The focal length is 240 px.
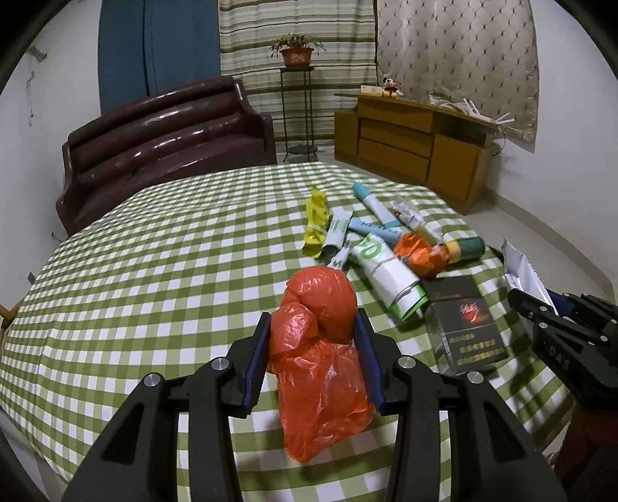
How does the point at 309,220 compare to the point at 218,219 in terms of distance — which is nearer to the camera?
the point at 309,220

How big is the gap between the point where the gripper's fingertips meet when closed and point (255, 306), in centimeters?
8.4

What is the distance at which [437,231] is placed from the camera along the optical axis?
24.0 centimetres

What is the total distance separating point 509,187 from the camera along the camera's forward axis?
1.346 metres

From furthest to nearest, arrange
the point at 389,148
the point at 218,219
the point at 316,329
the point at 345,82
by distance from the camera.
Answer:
the point at 345,82
the point at 389,148
the point at 218,219
the point at 316,329

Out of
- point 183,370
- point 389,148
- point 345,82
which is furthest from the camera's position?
point 345,82

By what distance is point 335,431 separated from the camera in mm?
78

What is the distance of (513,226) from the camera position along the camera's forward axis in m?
1.297

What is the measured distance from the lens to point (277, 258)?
9.59 inches

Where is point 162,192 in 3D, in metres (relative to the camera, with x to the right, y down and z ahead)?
(-0.348, -0.156, 0.456)

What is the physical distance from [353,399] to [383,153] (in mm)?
1901

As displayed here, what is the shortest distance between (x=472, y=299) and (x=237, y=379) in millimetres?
178

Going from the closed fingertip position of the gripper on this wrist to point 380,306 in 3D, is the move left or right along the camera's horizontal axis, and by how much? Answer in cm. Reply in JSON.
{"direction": "right", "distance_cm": 5.7}

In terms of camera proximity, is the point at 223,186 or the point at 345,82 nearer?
the point at 223,186

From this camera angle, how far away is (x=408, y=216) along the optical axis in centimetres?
26.7

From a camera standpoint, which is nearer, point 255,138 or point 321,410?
point 321,410

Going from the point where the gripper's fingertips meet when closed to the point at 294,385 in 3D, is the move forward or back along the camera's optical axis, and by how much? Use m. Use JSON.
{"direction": "back", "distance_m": 0.043}

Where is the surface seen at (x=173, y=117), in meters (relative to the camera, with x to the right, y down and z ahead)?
(-1.234, -1.269, 1.561)

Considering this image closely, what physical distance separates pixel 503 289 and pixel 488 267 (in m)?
0.033

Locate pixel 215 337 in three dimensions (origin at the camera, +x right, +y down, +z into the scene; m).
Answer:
(-0.079, 0.062, 0.175)

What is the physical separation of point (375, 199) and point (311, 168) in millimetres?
230

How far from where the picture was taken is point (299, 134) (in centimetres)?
206.0

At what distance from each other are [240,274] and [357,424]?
180mm

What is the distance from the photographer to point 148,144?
1.498 metres

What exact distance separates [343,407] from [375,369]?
0.076ft

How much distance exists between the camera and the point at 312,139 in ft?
6.946

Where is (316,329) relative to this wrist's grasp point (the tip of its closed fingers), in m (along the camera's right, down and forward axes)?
(0.002, -0.004, -0.025)
